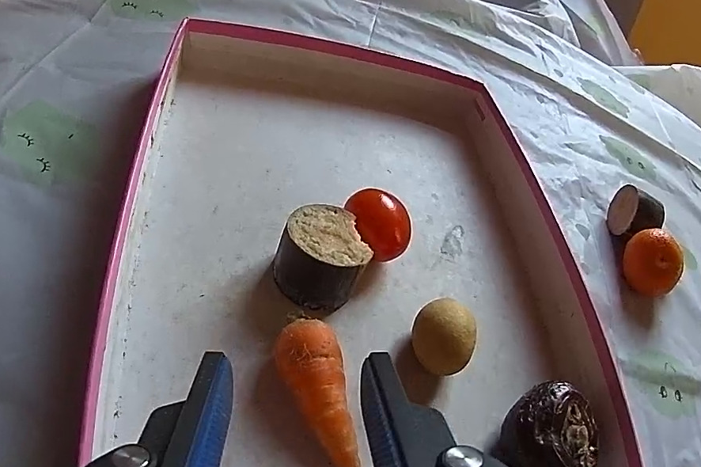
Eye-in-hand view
**Reading the scene right to left like a line of text, which comes first, the pale yellow ball or the cut stub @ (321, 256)?**
The pale yellow ball

**If this photo were rotated 90 degrees counterclockwise, would the cut stub end up above or below the pale yellow ball?**
Below

